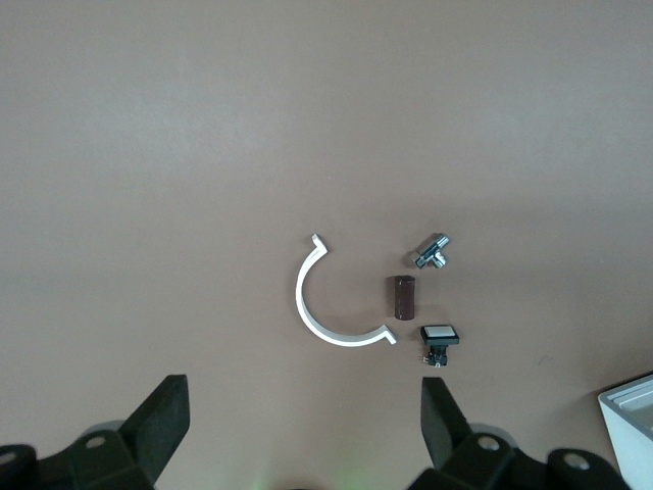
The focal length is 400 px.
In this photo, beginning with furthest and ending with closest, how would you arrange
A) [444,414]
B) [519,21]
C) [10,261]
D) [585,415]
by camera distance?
[585,415] → [10,261] → [519,21] → [444,414]

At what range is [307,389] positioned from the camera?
62.6 cm

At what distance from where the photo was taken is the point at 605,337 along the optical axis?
61.8cm

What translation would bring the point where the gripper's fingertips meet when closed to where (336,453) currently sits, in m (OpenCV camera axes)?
(0.021, 0.277, 0.488)

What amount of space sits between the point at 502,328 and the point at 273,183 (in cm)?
41.1

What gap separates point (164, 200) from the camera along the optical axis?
557 mm

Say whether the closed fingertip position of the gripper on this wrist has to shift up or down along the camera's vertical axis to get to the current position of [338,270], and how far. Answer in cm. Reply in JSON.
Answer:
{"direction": "up", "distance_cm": 3.2}

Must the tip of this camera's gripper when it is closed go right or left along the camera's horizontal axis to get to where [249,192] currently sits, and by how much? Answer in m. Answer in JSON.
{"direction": "left", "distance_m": 0.103}

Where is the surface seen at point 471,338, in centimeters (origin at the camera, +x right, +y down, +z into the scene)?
(22.1, 13.8, 61.3)

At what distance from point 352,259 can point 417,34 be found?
1.037 ft

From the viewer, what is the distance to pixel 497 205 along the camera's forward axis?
569 mm

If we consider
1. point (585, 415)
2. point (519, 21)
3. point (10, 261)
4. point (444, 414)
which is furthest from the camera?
point (585, 415)

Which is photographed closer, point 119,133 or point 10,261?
point 119,133

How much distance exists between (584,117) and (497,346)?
354mm

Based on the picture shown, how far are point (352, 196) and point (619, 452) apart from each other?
0.588 metres

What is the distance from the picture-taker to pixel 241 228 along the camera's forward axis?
22.37 inches

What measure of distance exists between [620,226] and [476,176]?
0.233 meters

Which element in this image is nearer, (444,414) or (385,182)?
(444,414)

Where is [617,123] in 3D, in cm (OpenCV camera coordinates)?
(40.2, -17.6, 54.7)

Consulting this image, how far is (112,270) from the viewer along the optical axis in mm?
578

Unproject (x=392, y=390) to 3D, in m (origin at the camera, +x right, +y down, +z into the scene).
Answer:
(0.100, 0.225, 0.629)

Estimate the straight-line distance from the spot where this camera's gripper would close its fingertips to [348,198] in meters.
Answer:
0.421

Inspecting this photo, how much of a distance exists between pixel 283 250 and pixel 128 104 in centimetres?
28.7

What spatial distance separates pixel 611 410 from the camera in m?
0.595

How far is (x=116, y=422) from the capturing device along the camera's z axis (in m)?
0.629

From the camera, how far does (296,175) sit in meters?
0.553

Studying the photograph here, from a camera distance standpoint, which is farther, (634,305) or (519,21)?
(634,305)
